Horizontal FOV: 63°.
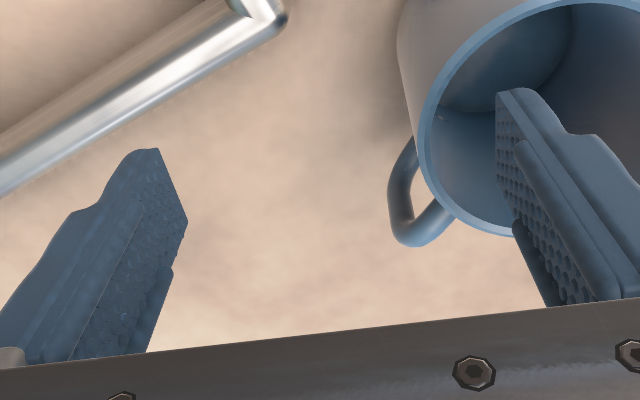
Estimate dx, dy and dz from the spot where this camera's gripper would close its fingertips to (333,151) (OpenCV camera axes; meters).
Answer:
(0.005, -0.014, 0.121)

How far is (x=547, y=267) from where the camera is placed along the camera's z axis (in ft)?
0.369

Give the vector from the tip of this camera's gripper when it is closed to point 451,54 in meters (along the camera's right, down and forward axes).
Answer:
(0.035, -0.030, -0.006)

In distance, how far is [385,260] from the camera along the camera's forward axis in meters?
0.317

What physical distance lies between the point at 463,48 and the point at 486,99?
111mm

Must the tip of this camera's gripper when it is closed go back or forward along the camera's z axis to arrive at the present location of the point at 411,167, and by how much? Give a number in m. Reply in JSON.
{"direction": "forward", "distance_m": 0.088}

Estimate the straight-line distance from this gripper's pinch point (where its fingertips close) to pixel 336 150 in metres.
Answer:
0.122

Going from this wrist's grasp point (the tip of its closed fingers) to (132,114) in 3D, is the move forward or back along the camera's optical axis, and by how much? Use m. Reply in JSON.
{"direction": "forward", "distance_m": 0.047}

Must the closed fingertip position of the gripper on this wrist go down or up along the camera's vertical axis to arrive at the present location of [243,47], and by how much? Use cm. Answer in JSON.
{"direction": "up", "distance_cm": 4.3}

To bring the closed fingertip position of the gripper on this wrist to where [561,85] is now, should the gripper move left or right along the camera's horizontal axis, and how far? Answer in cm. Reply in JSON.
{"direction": "right", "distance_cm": 10.4}

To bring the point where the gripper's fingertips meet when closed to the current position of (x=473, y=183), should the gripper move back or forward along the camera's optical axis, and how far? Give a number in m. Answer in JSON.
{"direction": "forward", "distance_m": 0.046}

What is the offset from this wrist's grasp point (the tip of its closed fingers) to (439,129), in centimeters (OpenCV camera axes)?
(4.9, -1.9, 7.0)

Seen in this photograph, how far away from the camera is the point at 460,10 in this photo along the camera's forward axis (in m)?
0.162

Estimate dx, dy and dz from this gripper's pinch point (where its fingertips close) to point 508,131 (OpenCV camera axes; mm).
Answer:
(45, -6, -23)

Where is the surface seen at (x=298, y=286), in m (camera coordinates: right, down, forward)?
(-0.014, 0.055, 0.331)

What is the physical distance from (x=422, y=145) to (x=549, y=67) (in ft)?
0.377

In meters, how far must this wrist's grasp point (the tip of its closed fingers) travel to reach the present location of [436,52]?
0.048

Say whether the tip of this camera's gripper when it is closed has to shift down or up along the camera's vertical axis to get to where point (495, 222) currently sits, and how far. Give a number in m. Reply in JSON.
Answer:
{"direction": "down", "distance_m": 0.019}

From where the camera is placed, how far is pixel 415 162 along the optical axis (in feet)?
0.793

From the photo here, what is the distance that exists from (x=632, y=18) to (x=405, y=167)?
0.346ft
